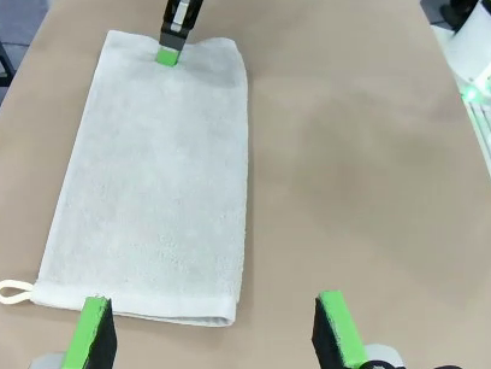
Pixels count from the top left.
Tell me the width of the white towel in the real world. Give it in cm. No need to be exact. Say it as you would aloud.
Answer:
eighteen centimetres
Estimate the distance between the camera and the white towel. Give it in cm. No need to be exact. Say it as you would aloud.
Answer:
thirty-nine centimetres
